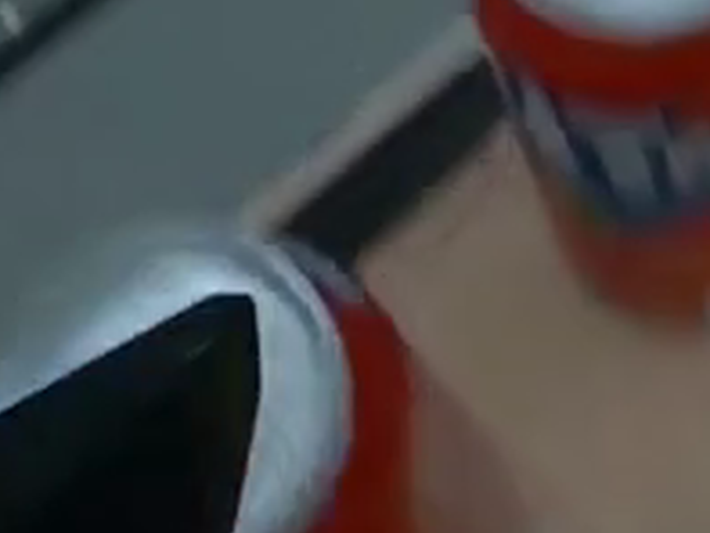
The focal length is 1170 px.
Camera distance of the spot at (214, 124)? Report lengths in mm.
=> Approximately 1516 mm
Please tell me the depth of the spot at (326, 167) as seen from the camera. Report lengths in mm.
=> Approximately 461 mm
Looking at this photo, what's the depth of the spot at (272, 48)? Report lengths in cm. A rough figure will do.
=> Approximately 154 cm
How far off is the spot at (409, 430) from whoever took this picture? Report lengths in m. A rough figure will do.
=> Approximately 0.18 m
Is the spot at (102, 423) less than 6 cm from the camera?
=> No
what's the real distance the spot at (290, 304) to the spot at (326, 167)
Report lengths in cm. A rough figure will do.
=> Approximately 29 cm
